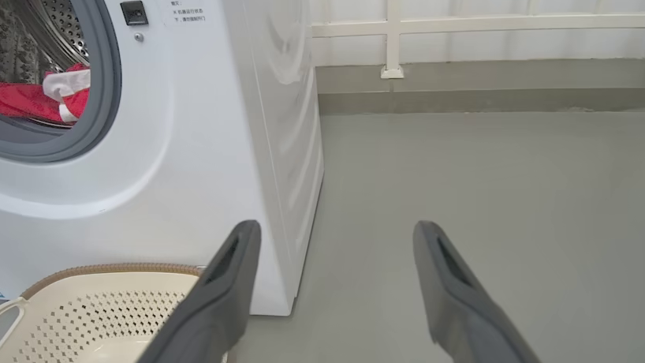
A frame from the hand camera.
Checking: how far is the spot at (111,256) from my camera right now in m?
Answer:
0.58
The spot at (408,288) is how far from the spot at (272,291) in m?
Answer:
0.25
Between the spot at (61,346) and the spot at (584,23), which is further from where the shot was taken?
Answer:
spot at (584,23)
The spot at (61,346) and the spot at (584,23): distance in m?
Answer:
1.56
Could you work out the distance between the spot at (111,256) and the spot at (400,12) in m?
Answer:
1.18
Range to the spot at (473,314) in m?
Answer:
0.07
